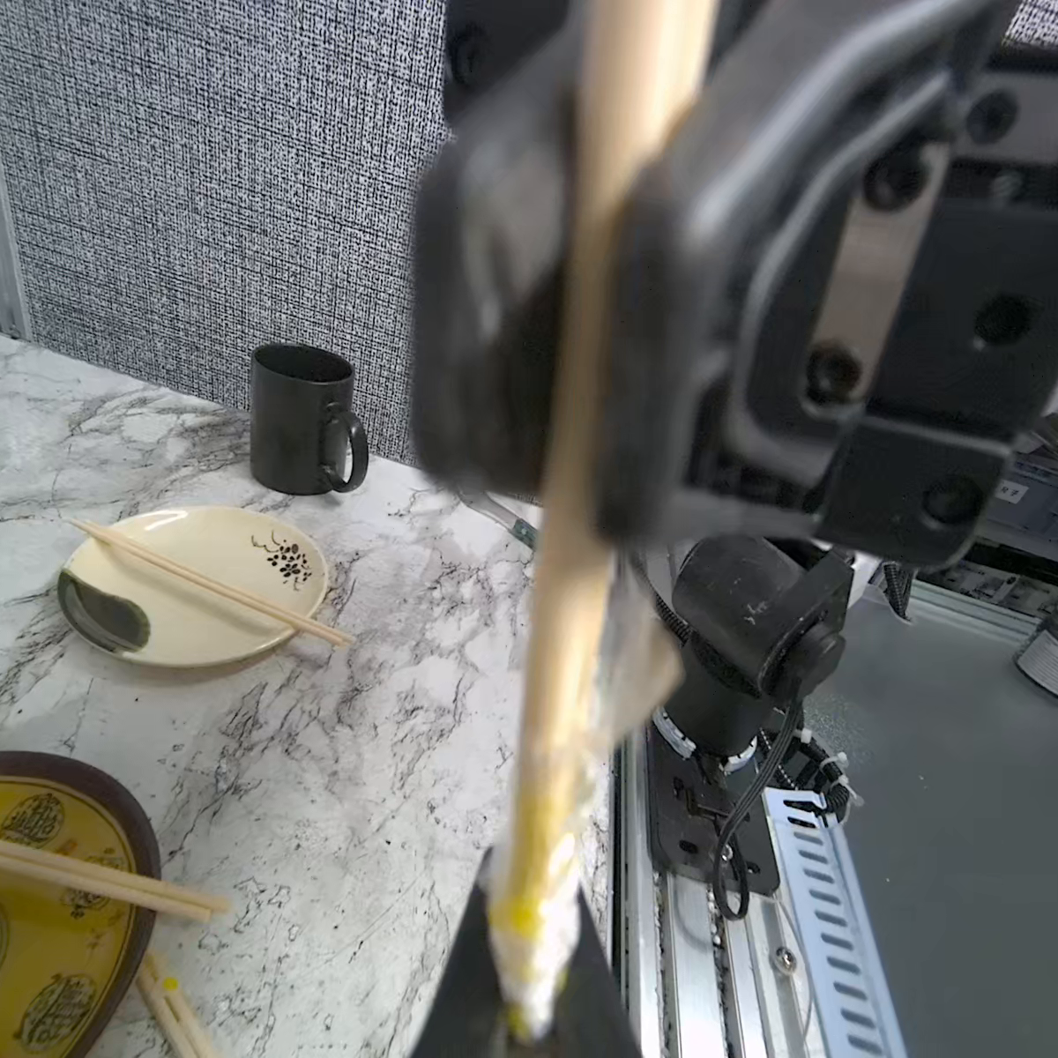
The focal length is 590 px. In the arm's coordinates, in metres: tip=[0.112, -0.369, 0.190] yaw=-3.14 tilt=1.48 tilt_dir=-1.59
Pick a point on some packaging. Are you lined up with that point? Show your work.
Packaging: pixel (551, 860)
Where the gripper would land if lowered straight down: below the picture
Gap right in the picture ≈ -0.005 m
Gap up in the picture ≈ -0.019 m (as if seen from straight overhead; perspective puts the point's pixel above the landing spot)
Picture right, in the arm's axes = (cos(yaw), sin(yaw)) = (cos(-3.14), sin(-3.14)) = (-1.000, -0.002)
Picture up, in the arm's axes = (-sin(yaw), cos(yaw)) = (0.002, -1.000)
Move = gap right × picture right + gap up × picture up = -0.005 × (-1.000, -0.002) + (-0.019) × (0.002, -1.000) = (0.005, 0.019) m
Goal = tip + move = (0.112, -0.369) + (0.005, 0.019) = (0.117, -0.350) m
Distance to move = √(0.005² + 0.019²) = 0.01965 m
Lined up (within 0.02 m)? 0.01965 < 0.02, so yes
